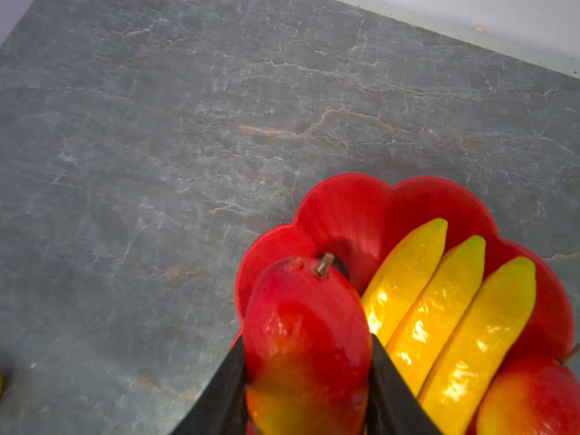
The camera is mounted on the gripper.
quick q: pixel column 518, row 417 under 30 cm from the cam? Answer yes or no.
yes
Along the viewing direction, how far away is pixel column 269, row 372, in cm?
7.1 cm
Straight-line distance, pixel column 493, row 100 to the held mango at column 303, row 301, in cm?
30.9 cm
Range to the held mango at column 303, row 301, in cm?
7.2 cm
